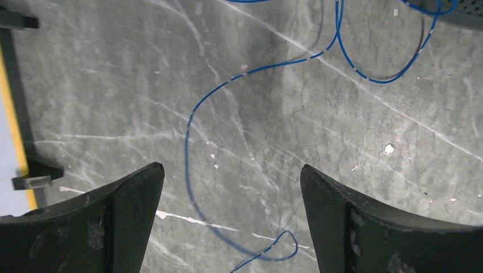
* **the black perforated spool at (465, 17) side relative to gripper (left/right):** right
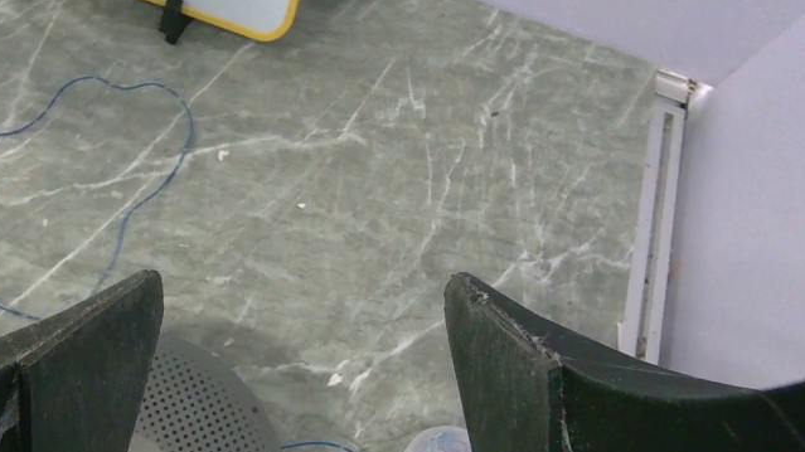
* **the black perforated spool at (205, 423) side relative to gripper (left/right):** left
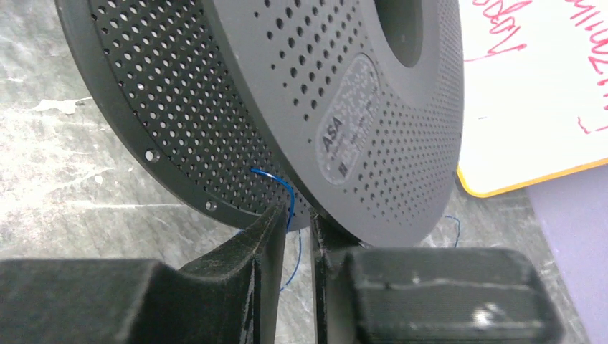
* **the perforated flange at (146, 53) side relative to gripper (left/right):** left
